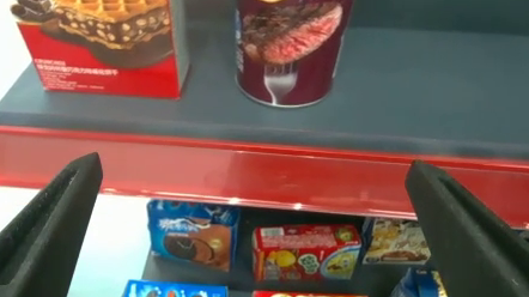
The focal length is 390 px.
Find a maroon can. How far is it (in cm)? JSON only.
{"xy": [296, 4], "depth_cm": 19.2}
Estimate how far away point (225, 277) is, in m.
0.579
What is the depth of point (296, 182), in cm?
23.1
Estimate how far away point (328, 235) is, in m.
0.527
